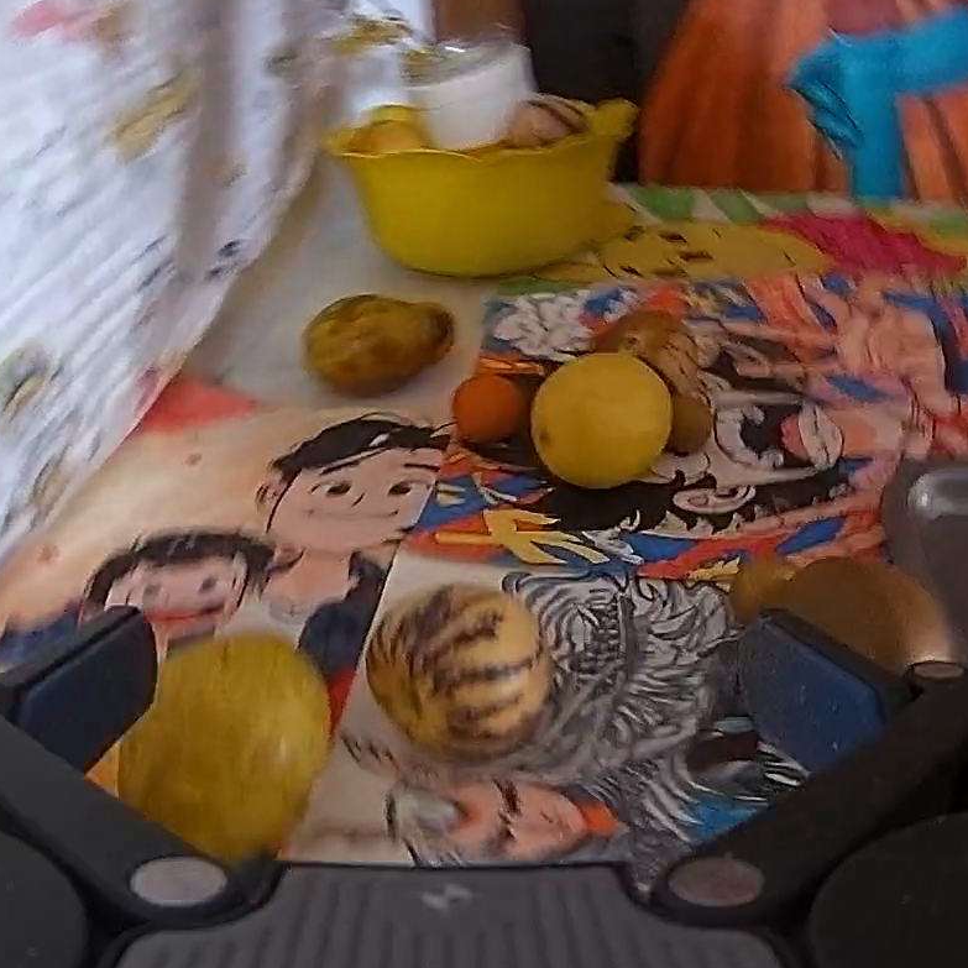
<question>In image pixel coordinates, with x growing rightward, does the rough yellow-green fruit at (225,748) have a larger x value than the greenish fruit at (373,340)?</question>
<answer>no</answer>
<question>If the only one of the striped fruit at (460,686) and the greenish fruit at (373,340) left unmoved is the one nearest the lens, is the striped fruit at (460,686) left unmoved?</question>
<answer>yes</answer>
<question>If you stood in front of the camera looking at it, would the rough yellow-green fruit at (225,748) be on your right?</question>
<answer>yes</answer>
